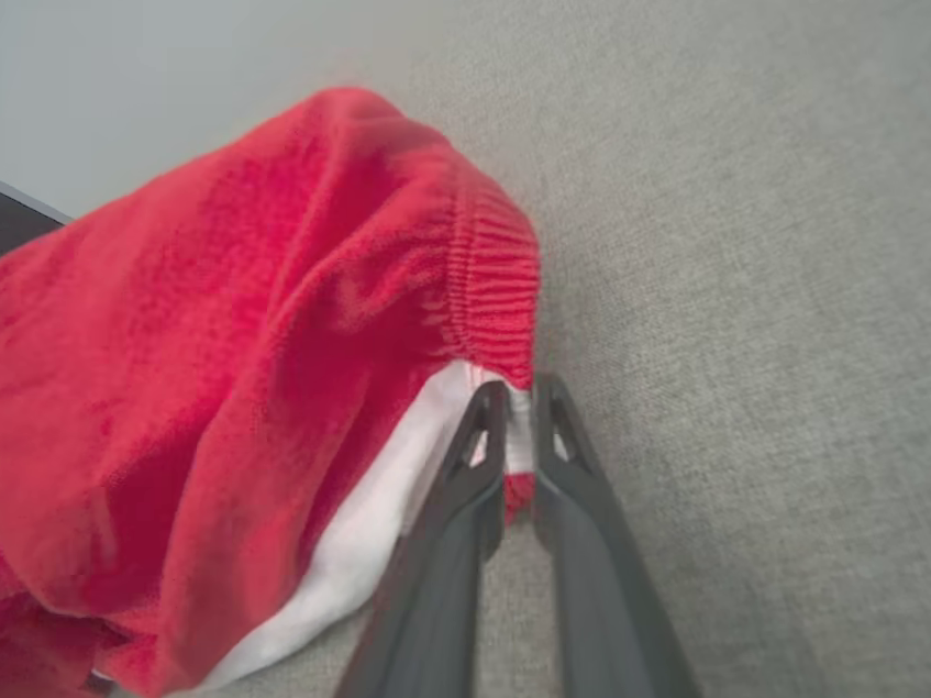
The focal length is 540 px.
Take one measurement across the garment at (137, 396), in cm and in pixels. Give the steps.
Real size ≈ 11.4 cm
Edges: (53, 233), (273, 660)
Apparent size = √((273 - 53)² + (660 - 233)²) = 480 px
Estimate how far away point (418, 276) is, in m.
0.100
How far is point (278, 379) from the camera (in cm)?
9.8
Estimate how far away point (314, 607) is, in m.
0.121
